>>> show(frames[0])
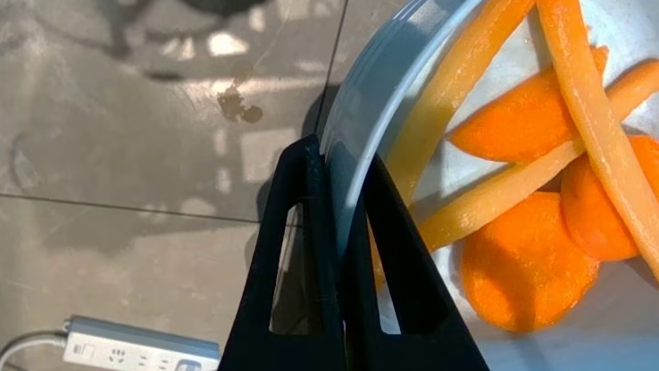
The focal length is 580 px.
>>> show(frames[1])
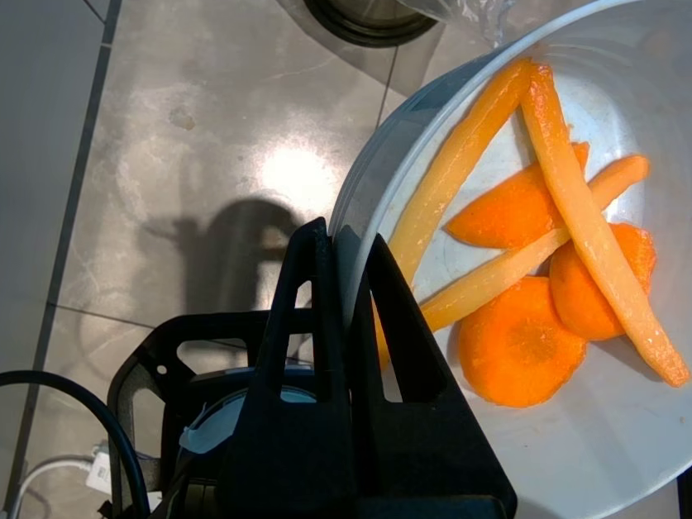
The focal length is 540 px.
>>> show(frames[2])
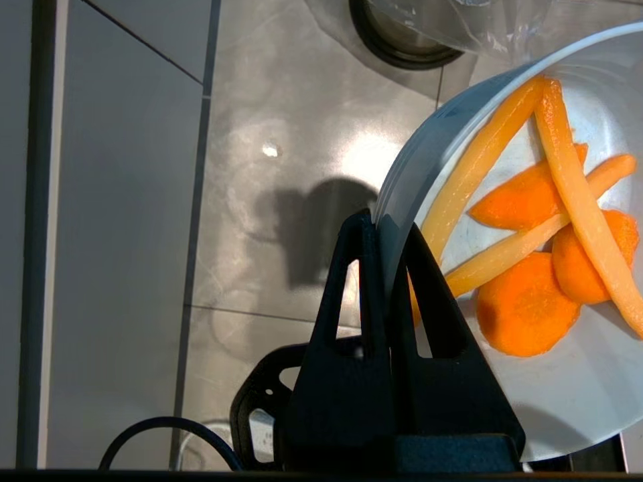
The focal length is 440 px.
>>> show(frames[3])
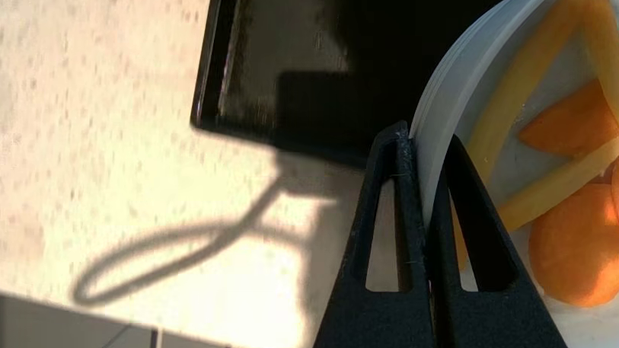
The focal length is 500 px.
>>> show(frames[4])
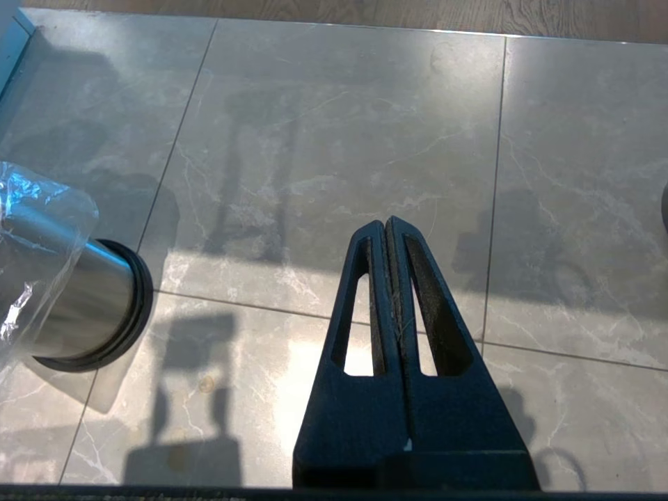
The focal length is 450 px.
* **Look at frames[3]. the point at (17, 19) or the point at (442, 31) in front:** The point at (442, 31).
